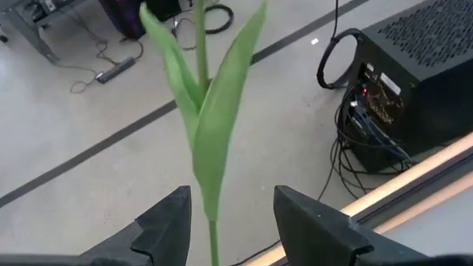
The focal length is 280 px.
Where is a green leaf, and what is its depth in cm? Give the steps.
Location: (223, 96)
Opposite edges: (204, 103), (237, 111)
Size in pixels = sqrt((237 - 204)^2 + (111 - 103)^2) = 34 px
Actual size: about 1.5 cm
Depth = focal length * actual size / size in pixels = 280 * 1.5 / 34 = 12.4 cm
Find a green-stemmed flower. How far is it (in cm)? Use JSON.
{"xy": [206, 101], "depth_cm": 11.6}
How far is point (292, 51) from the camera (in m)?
1.624
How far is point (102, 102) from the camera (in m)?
1.827
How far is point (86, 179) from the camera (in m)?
1.529
